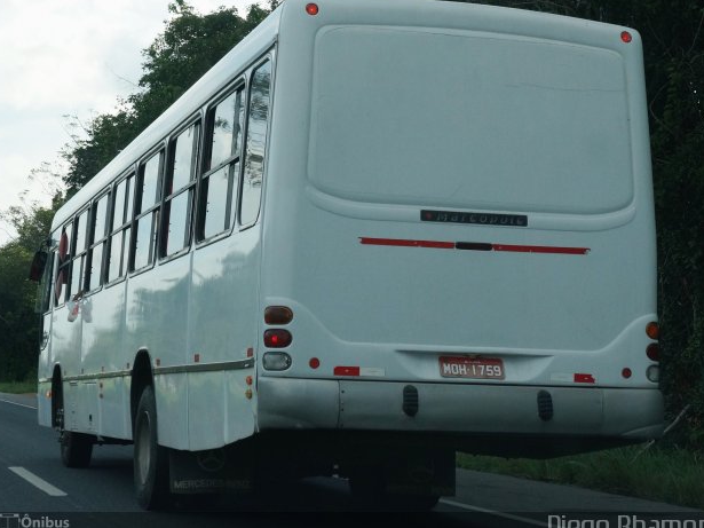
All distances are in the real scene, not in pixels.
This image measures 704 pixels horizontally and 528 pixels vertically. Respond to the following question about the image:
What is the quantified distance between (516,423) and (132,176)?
5.61 meters

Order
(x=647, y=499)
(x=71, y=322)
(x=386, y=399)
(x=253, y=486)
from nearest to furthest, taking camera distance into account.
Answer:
(x=386, y=399) → (x=253, y=486) → (x=647, y=499) → (x=71, y=322)

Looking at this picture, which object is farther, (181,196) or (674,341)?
(674,341)

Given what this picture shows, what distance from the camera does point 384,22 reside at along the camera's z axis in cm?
858

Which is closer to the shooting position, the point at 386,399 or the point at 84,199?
the point at 386,399

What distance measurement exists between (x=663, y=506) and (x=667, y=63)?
5467 millimetres

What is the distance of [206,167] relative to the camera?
389 inches

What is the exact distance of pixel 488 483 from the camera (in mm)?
14083

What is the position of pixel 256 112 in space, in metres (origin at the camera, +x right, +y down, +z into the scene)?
(-0.61, -0.97, 8.77)

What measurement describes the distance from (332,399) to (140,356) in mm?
3842

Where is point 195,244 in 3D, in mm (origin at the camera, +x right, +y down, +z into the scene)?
(-1148, -142, 9985)

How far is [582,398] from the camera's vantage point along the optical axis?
8.47m

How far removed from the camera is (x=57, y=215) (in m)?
17.8

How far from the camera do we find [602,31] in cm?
907

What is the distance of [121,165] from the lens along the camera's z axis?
13.2 metres

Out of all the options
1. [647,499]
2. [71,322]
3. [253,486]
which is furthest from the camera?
[71,322]

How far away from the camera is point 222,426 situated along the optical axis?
8.87 m

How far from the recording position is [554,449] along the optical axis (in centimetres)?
887

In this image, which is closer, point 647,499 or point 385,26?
point 385,26

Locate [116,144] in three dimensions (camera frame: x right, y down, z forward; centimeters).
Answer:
(-769, -388, 4445)

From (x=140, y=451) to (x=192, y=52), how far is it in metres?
34.3

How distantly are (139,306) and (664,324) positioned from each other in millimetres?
7221

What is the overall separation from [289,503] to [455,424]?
4408 millimetres
